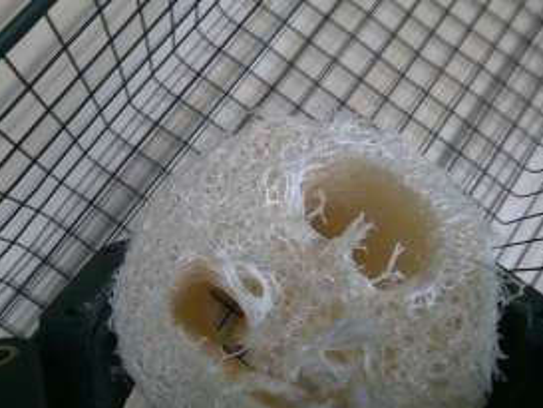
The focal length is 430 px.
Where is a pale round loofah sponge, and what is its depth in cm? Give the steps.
Pixel: (307, 297)
Edges: (114, 296), (498, 296)
Size in the image = 498 − 114 = 384 px
Actual size ≈ 5.0 cm
Distance from the camera = focal length × actual size / size in the image = 430 × 5.0 / 384 = 5.6 cm
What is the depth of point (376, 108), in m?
0.180
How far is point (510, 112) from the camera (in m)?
0.189
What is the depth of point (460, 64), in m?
0.189
